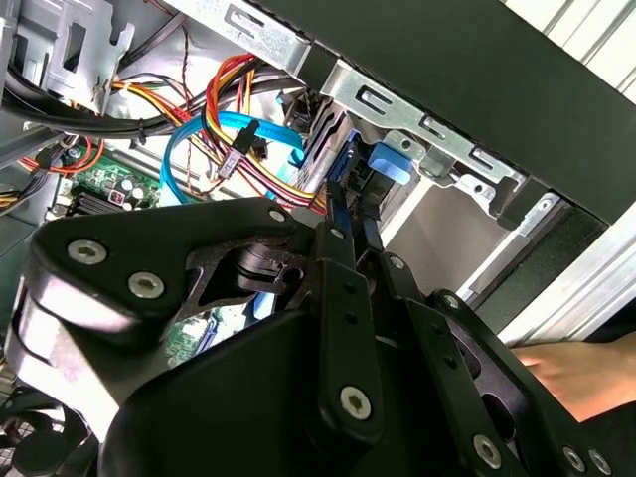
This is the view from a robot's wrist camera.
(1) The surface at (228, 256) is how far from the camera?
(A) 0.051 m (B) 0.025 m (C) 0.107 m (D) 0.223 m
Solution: (C)
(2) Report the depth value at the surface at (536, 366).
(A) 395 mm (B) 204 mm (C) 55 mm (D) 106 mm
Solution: (A)
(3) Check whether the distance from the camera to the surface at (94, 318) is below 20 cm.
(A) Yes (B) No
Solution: (A)
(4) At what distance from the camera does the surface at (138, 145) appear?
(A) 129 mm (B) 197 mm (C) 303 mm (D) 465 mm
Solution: (C)
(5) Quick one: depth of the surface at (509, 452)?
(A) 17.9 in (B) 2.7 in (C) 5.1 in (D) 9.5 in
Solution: (B)
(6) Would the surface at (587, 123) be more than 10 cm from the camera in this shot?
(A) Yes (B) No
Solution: (A)
